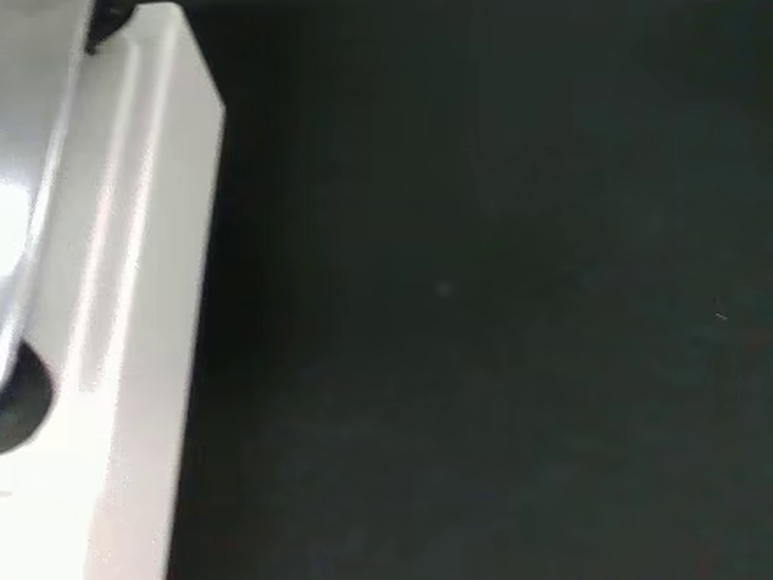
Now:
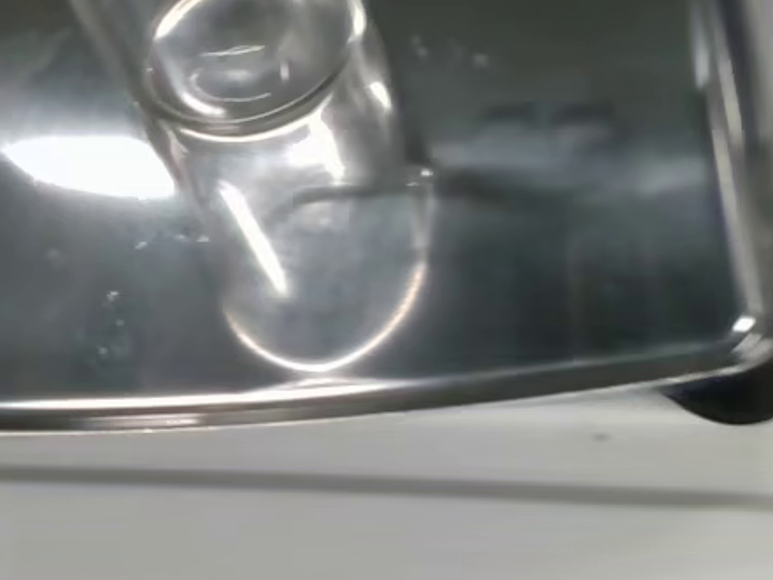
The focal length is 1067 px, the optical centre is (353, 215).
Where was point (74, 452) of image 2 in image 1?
out of view
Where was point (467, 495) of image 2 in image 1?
out of view
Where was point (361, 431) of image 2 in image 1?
out of view
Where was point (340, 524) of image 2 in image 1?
out of view
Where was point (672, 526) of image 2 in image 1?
out of view
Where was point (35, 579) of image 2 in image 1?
out of view
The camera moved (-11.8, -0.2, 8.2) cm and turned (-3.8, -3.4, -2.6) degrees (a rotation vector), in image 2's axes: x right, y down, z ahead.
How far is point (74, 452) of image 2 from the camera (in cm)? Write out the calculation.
In image 1: out of view, so can't triangulate
Estimated depth: about 18.1 cm
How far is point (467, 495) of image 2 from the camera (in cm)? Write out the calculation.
In image 1: out of view, so can't triangulate
Estimated depth: about 16.7 cm
